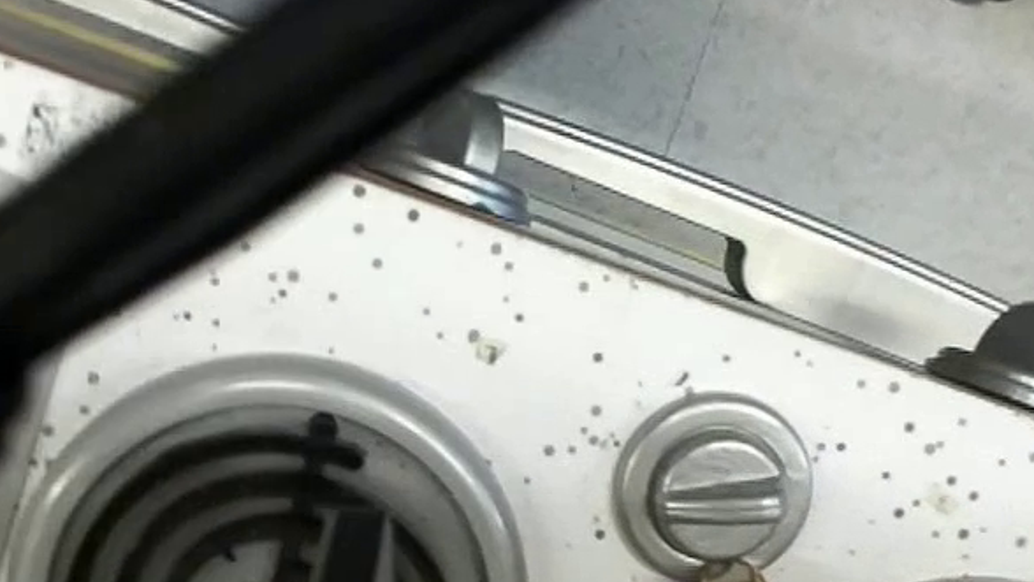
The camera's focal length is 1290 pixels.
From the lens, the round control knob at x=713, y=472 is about 0.348 metres away.
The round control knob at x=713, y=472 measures 0.054 metres across.
